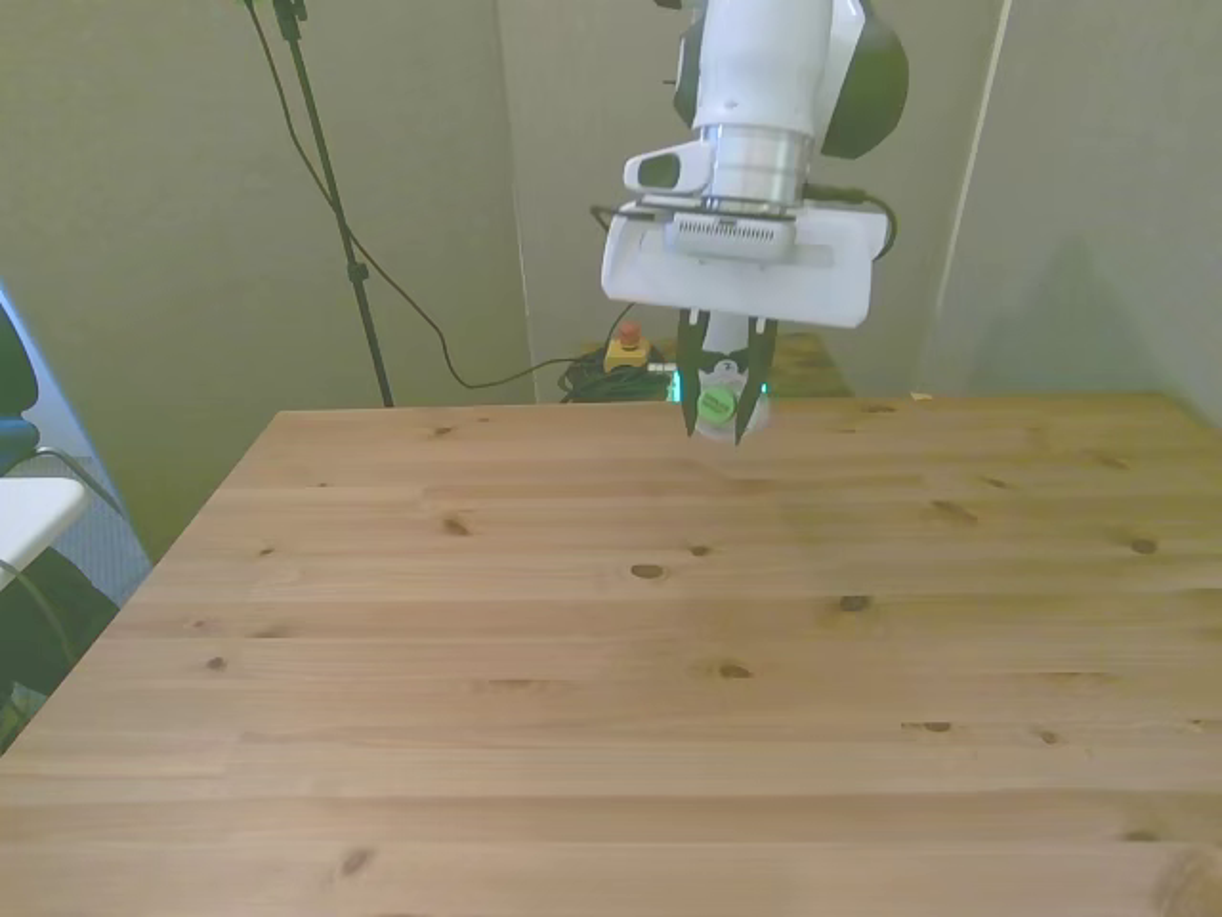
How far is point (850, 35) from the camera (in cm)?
57.0
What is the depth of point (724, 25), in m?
0.497
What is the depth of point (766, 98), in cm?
49.4
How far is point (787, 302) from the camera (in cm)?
54.0
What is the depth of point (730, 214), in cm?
52.6
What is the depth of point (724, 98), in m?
0.505
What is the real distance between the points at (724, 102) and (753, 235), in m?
0.091
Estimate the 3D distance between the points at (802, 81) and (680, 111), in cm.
13.1
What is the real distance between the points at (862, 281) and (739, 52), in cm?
17.3
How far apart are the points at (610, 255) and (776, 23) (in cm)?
18.7
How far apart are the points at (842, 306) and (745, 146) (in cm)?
12.9
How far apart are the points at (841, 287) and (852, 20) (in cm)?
26.0
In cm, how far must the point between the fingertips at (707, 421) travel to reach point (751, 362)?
6.1
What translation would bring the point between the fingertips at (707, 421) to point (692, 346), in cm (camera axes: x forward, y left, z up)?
-2.1, 1.5, 5.7
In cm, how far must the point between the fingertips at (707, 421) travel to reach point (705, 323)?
7.8
